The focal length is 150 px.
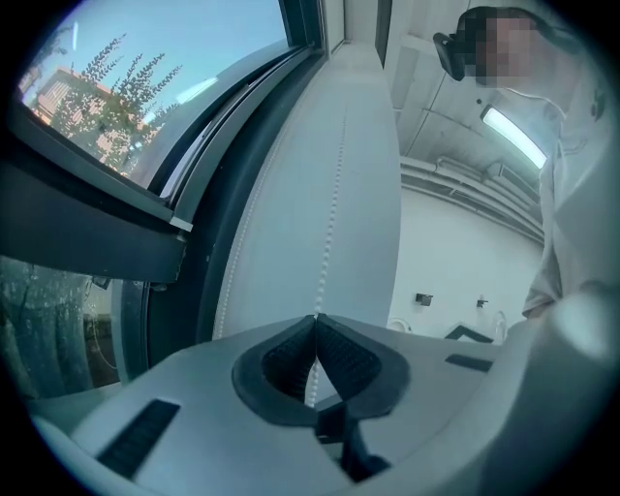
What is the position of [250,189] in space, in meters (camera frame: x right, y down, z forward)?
(-0.097, -0.090, 0.212)

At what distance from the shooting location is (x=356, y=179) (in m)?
0.195

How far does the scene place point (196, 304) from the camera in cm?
15.5

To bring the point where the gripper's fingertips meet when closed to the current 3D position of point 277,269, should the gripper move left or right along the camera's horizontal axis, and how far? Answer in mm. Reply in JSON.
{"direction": "left", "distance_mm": 52}

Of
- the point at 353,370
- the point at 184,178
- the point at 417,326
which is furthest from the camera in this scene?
the point at 417,326

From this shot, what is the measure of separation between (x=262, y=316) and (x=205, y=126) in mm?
348

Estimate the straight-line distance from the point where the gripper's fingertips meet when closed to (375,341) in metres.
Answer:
0.050

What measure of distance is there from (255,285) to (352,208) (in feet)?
0.539

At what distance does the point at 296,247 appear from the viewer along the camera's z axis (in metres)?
0.188

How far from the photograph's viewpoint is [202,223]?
0.174 metres

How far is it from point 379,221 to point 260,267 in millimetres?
167

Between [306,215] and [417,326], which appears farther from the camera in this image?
[417,326]

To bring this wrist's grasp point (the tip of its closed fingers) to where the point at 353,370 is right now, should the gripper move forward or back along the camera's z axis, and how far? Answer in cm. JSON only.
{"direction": "back", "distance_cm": 4.1}

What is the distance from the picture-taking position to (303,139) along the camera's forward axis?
0.760 ft

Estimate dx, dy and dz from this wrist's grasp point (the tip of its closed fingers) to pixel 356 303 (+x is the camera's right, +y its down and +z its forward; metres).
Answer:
(0.043, 0.013, 0.049)

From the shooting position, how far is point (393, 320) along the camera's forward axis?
4.274ft

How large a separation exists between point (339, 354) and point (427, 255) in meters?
2.065

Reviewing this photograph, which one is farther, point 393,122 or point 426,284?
point 426,284

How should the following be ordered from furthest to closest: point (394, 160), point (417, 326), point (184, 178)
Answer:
point (417, 326)
point (394, 160)
point (184, 178)

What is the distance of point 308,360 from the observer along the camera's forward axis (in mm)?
92

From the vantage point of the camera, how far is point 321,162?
0.211 metres

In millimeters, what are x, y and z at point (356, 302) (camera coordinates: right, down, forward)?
(51, 65, 159)

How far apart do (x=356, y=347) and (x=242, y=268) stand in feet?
0.576

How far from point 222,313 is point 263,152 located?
263mm

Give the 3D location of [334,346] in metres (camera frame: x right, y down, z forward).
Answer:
(0.015, 0.065, 0.084)

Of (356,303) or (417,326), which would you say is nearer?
(356,303)

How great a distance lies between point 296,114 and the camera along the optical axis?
259 mm
